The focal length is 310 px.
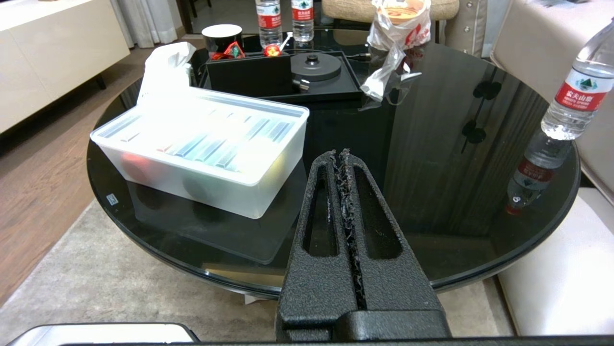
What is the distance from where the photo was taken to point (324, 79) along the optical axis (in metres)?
0.715

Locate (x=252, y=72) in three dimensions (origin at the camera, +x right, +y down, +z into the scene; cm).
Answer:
(-10.7, -19.7, 59.7)

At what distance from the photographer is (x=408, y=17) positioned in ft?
2.587

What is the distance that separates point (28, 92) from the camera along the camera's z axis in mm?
1259

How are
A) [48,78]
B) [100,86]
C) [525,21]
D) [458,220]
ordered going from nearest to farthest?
[458,220] → [525,21] → [48,78] → [100,86]

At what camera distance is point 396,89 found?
2.204 feet

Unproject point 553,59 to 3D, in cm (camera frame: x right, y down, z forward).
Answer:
(78.0, -36.3, 96.8)

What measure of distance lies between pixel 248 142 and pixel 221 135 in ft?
0.148

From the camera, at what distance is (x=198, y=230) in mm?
403

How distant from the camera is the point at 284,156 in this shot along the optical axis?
41.6 centimetres

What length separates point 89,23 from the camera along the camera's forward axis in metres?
1.492

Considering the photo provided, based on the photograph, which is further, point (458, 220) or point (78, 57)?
point (78, 57)

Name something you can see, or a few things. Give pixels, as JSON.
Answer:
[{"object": "clear box", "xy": [206, 184]}]

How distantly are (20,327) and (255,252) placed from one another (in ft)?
2.563

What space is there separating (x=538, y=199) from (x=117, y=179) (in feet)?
2.057

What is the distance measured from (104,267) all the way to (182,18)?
2.044 metres

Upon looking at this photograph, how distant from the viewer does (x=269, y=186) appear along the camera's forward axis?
1.323 feet

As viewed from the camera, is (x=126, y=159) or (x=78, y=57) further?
(x=78, y=57)
